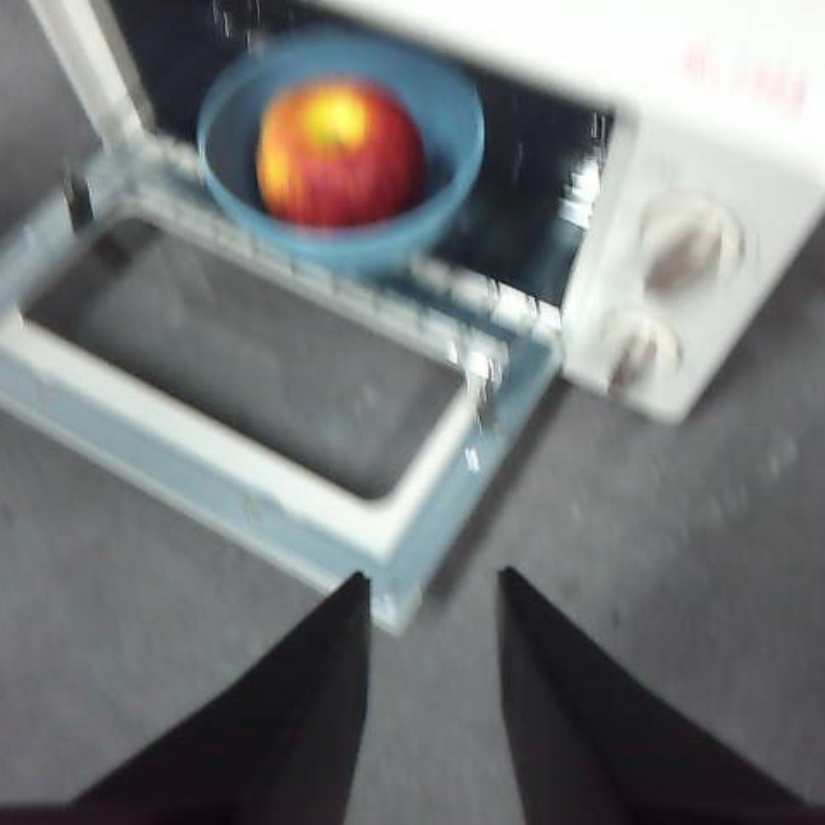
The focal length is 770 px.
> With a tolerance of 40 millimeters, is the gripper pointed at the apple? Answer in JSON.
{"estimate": false}
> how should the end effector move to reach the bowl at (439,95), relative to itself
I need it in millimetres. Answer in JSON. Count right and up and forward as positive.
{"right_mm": 3, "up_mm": 77, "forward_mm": 238}
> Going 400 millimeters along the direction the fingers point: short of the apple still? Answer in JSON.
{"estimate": false}
